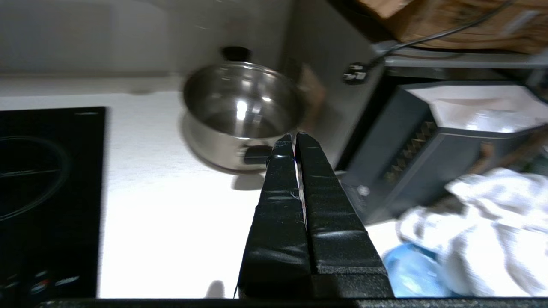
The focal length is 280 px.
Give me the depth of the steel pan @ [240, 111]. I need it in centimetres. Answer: 57.3 centimetres
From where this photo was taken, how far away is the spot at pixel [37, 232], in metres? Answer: 0.376 metres
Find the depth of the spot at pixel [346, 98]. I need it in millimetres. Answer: 451 millimetres
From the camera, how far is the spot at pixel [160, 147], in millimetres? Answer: 511 millimetres
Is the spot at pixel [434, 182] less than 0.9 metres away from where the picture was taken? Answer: yes
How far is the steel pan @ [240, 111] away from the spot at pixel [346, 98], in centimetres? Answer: 22.5 centimetres
